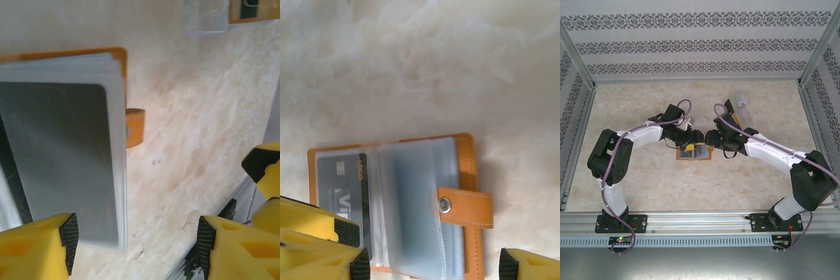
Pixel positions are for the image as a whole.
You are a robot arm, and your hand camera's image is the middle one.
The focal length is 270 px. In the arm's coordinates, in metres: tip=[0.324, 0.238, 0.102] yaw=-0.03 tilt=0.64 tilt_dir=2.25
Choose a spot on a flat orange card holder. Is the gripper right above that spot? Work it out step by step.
Flat orange card holder: at (413, 219)
Going straight down, the gripper lands at: (489, 221)
Gap right in the picture ≈ -0.054 m
Gap up in the picture ≈ -0.004 m
Picture right, in the arm's axes = (cos(yaw), sin(yaw)) = (cos(-0.03), sin(-0.03)) = (1.000, -0.030)
Picture up, in the arm's axes = (-sin(yaw), cos(yaw)) = (0.030, 1.000)
Move = gap right × picture right + gap up × picture up = -0.054 × (1.000, -0.030) + (-0.004) × (0.030, 1.000) = (-0.054, -0.002) m
Goal = tip + move = (0.324, 0.238) + (-0.054, -0.002) = (0.270, 0.236) m
Distance to move = √((-0.054)² + (-0.002)²) = 0.054 m
Lined up (within 0.02 m)? 0.054 ≥ 0.02, so no
